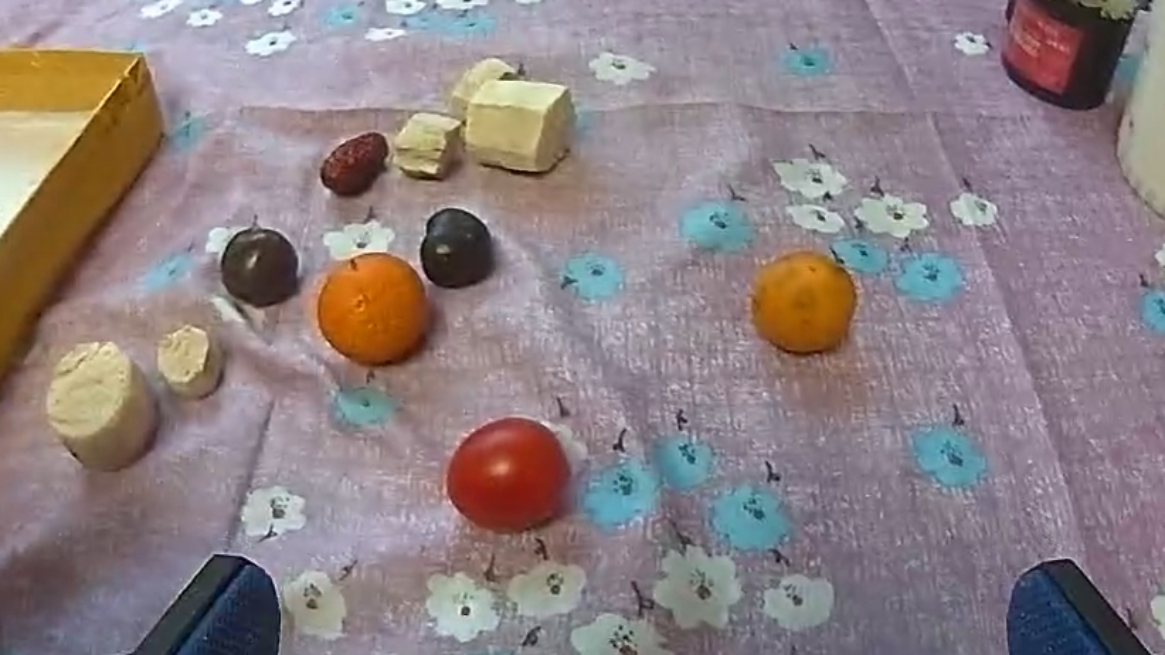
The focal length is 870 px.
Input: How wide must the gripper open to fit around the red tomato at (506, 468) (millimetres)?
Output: 32
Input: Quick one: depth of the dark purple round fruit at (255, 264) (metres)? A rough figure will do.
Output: 0.27
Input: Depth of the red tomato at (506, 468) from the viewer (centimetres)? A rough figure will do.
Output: 22
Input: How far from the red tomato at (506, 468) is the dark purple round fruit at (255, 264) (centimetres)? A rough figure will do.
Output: 12
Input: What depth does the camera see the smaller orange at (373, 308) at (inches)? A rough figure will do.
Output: 10
